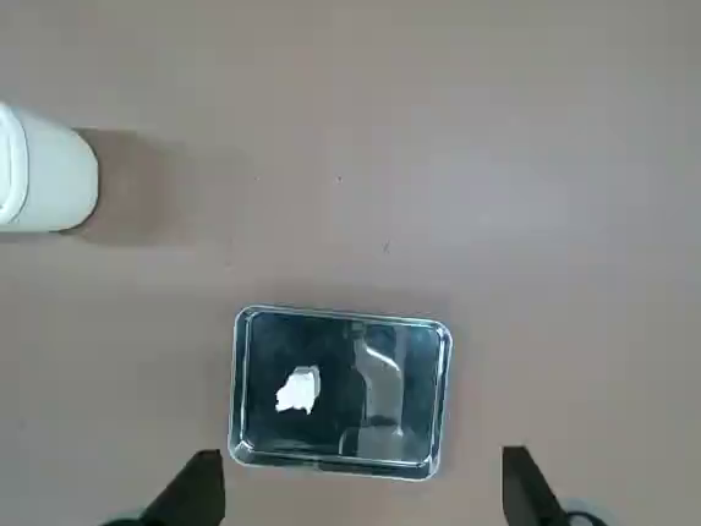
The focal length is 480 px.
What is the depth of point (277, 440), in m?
0.60
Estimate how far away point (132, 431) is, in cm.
60.6
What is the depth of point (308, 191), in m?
0.58
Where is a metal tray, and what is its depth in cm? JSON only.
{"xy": [373, 422], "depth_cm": 59.1}
